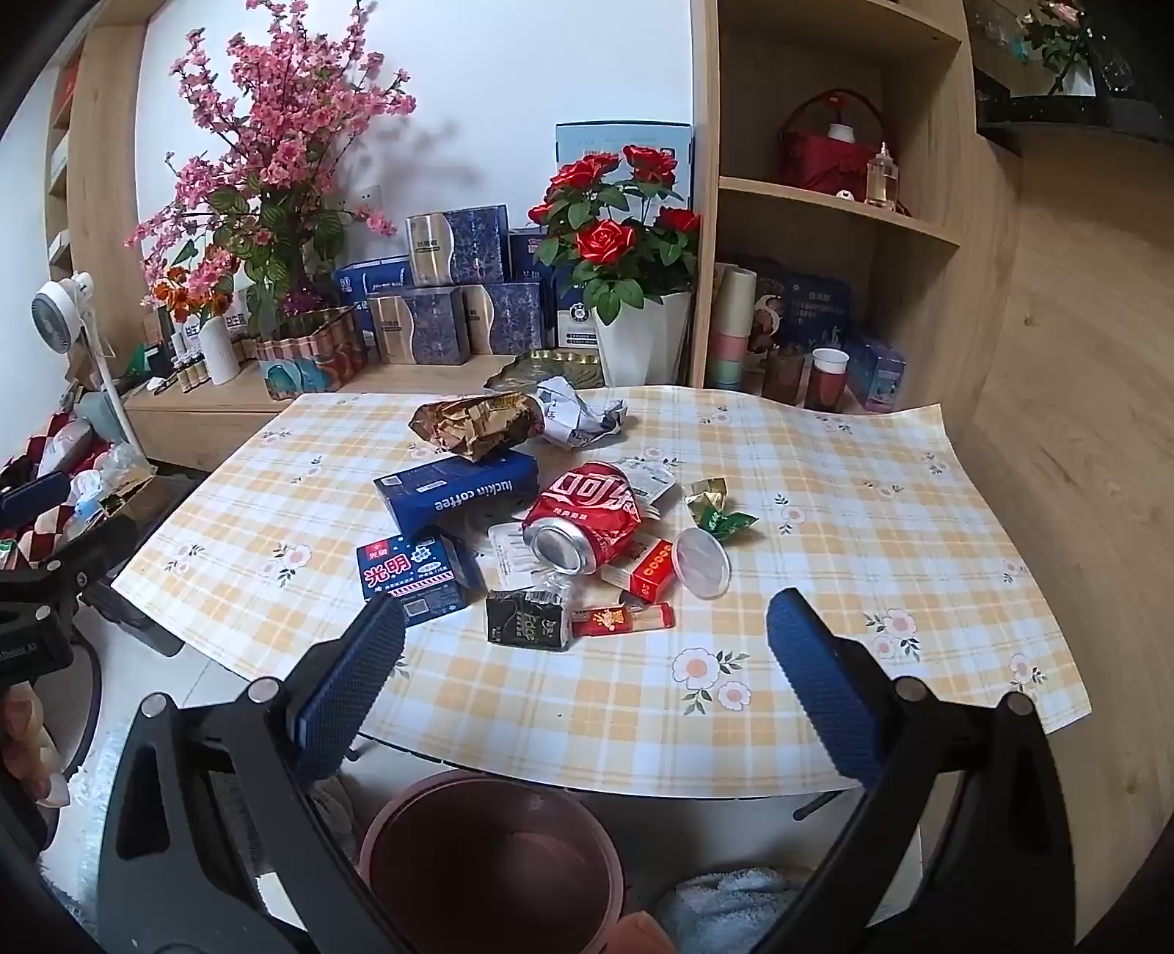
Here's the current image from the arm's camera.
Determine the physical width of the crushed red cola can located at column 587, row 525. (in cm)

Approximately 10.1cm.

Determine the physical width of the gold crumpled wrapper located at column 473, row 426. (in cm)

Approximately 6.2cm.

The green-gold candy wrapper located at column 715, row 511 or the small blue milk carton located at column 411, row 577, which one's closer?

That would be the small blue milk carton.

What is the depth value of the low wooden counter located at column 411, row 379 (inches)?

34.7in.

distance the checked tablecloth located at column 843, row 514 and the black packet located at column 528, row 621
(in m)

That's roughly 0.380m.

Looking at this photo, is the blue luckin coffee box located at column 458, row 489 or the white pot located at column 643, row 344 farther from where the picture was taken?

The white pot, I'd say.

